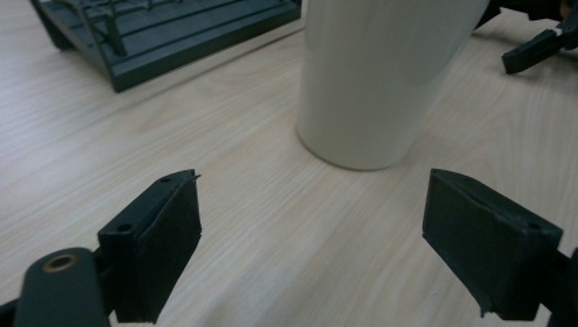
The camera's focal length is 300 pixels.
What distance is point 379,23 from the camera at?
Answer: about 123 mm
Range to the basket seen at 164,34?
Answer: about 240 mm
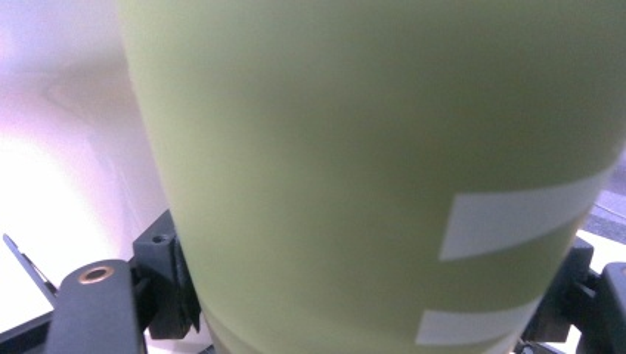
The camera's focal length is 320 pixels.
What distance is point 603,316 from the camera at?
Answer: about 63 mm
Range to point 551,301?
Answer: about 70 mm
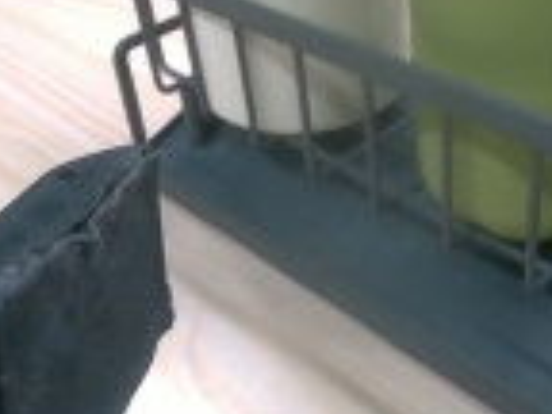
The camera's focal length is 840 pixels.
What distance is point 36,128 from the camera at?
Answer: about 395 mm
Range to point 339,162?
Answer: about 265 mm
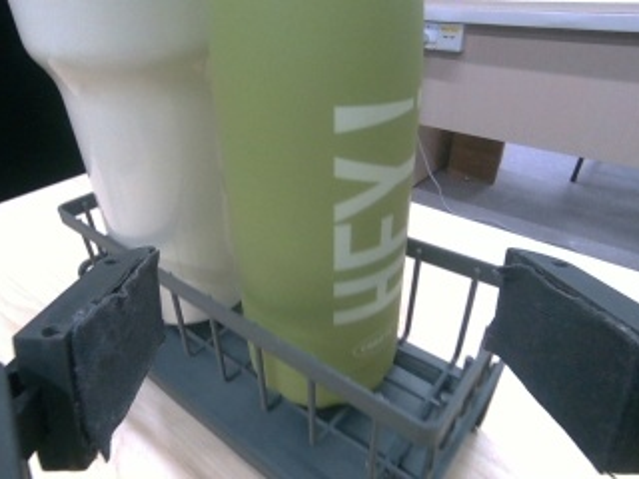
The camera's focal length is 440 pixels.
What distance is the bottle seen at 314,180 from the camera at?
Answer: about 131 mm
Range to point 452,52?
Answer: about 1511 mm
